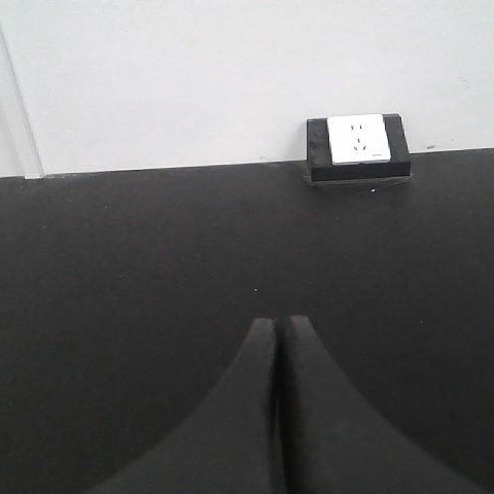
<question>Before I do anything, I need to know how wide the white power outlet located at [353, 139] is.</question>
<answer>I'd say 8.4 cm.</answer>
